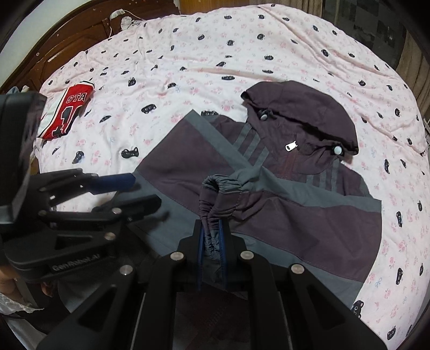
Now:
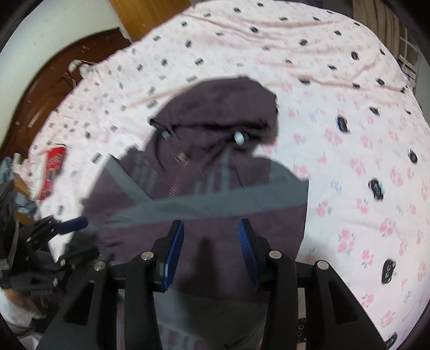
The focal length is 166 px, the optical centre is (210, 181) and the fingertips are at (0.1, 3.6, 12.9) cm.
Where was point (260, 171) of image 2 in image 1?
[355, 182]
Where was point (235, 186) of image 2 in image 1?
[340, 189]
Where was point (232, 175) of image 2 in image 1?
[339, 179]
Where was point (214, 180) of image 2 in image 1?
[326, 178]
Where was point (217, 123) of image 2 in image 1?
[318, 129]
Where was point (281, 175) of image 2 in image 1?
[366, 190]
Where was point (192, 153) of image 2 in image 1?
[300, 147]
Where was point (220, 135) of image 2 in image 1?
[323, 141]
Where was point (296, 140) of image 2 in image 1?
[363, 166]
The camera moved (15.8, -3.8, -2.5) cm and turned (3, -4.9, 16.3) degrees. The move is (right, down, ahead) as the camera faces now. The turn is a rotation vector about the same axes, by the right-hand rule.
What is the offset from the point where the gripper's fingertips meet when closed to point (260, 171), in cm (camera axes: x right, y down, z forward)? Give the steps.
Match in image 1: (355, 182)
Lens distortion: too large to triangulate
Depth by eye ≈ 17.5 cm
Right of the camera = (x - centre x) * depth / focal length = (260 - 210) * 17.5 / 166 = 5.3 cm
Down from the camera = (y - centre y) * depth / focal length = (171 - 181) * 17.5 / 166 = -1.1 cm
Offset = (right, down, depth) - fingertips = (5.3, -1.1, 17.5) - (0.1, 3.6, 12.9) = (5.2, -4.7, 4.6) cm
Between the fingers? no
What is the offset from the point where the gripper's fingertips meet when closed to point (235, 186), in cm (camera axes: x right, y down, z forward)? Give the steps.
Match in image 1: (340, 189)
Lens distortion: too large to triangulate
Depth by eye ≈ 18.1 cm
Right of the camera = (x - centre x) * depth / focal length = (235 - 210) * 18.1 / 166 = 2.7 cm
Down from the camera = (y - centre y) * depth / focal length = (186 - 181) * 18.1 / 166 = 0.5 cm
Offset = (right, down, depth) - fingertips = (2.7, 0.5, 18.1) - (0.1, 3.6, 12.9) = (2.6, -3.1, 5.2) cm
Between the fingers? no
